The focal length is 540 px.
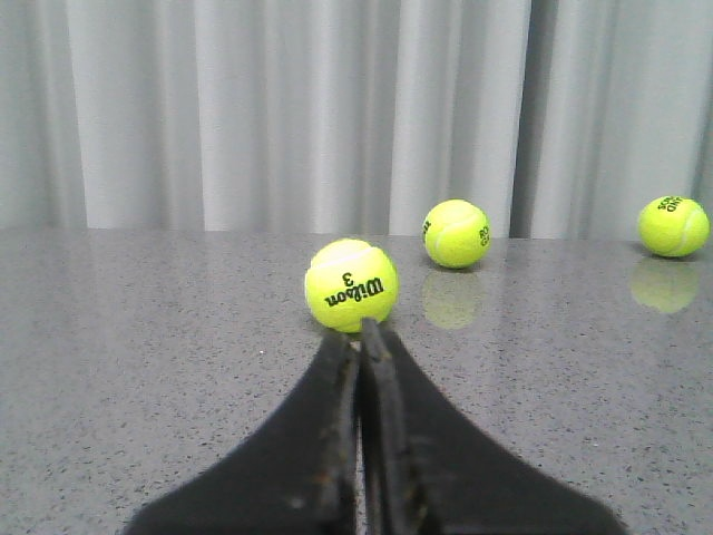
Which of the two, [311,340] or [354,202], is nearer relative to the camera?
[311,340]

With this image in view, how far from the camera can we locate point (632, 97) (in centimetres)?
65.3

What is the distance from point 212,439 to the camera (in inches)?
11.05

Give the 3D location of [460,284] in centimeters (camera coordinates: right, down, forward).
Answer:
(9.6, 3.9, 50.7)

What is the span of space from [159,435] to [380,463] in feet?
0.756

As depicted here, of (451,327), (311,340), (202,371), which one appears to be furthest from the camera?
(451,327)

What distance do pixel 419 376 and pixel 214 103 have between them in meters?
0.605

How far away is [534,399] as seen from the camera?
0.321 metres

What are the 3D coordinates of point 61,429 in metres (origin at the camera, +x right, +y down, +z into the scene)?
(-0.154, 0.097, 0.288)

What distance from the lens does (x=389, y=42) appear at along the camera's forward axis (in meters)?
0.638

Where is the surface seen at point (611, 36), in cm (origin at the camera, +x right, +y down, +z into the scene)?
(29.4, -23.9, 63.9)

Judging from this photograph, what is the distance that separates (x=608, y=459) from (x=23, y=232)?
66.8 centimetres

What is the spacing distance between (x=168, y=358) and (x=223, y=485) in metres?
0.324

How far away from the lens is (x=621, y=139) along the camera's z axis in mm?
669

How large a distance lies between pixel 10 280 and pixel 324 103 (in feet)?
1.201

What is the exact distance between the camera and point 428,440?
0.074 metres

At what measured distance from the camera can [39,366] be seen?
0.352 metres

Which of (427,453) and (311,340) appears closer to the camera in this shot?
(427,453)

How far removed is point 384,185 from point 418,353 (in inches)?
13.60

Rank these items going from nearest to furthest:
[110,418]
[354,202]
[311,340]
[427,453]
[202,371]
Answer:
[427,453]
[110,418]
[202,371]
[311,340]
[354,202]

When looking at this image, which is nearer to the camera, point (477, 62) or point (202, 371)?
point (202, 371)

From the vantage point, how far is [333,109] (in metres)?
0.641

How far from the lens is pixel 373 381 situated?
0.330ft
